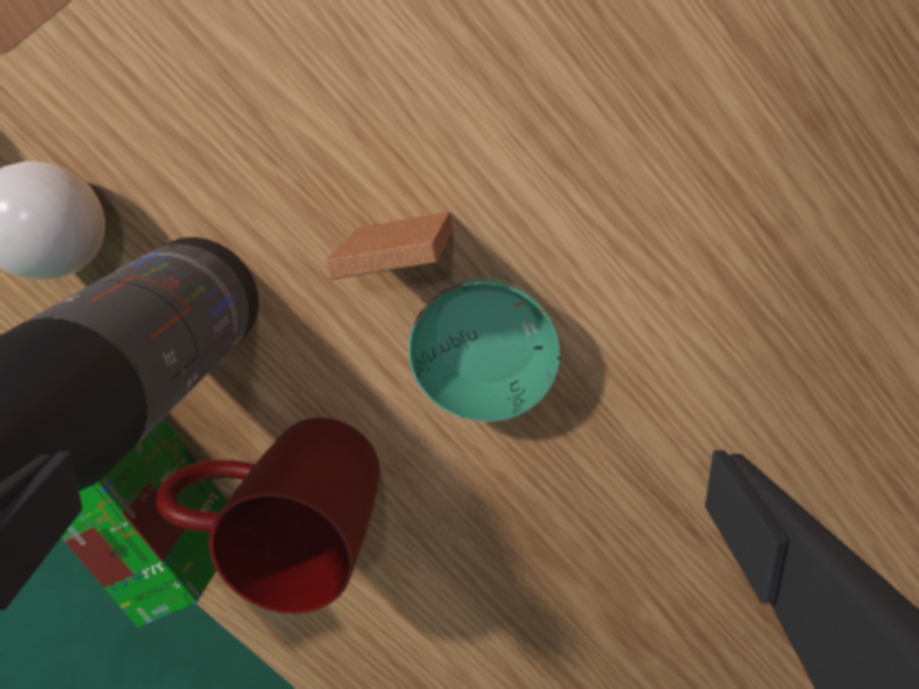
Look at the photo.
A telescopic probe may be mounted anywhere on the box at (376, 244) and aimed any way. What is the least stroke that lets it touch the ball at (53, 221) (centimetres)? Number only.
12
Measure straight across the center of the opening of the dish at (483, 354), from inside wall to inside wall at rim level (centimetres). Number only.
7
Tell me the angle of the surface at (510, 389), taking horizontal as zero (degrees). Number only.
57
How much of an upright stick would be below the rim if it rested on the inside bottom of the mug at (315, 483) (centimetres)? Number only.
8
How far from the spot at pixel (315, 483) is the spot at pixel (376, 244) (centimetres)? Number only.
12
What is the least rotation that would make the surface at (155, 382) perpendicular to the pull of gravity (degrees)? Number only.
90
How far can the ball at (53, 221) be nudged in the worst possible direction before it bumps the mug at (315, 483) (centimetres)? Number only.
11
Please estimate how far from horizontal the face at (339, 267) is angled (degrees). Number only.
1
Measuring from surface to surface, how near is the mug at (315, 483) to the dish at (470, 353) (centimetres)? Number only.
5
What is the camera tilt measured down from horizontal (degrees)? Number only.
67
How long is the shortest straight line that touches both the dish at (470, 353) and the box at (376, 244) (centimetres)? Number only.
2
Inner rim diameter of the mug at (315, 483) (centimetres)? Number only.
7
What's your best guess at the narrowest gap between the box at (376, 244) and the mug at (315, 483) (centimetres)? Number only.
10
